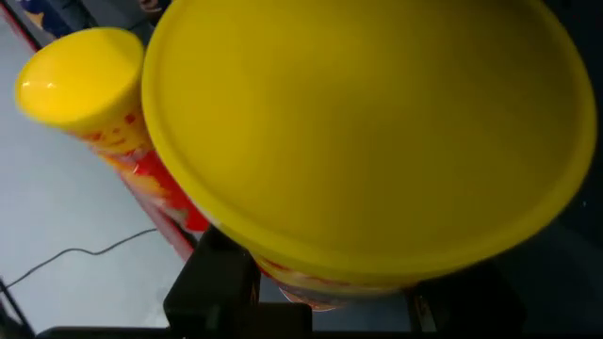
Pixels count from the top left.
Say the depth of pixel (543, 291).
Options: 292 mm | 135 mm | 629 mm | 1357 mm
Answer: 292 mm
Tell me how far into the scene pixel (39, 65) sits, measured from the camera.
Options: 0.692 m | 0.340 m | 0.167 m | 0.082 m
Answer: 0.167 m
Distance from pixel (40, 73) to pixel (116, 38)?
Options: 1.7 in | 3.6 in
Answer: 1.7 in
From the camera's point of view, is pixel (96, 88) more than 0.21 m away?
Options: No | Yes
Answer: No
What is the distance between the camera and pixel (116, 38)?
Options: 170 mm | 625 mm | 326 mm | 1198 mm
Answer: 170 mm
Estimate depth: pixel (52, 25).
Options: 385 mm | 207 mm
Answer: 385 mm
